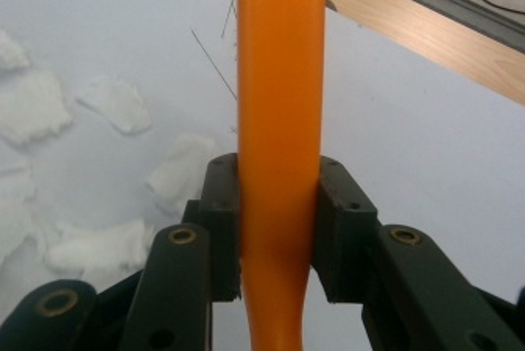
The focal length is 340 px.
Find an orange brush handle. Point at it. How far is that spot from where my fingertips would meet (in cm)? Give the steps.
Where the fingertips would meet: pixel (269, 183), depth ≈ 11.2 cm
Orange brush handle: pixel (281, 0), depth ≈ 8.0 cm
Forward = object depth - fingertip depth = 8.0 - 11.2 = -3.2 cm
Right of the fingertips ≈ 0.0 cm
Down from the fingertips ≈ -4.5 cm
Total distance = √(forward² + right² + down²) = √((-3.2)² + 0.0² + (-4.5)²) = 5.5 cm
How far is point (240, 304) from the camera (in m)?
0.192
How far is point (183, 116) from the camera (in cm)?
24.2
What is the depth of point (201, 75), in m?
0.260
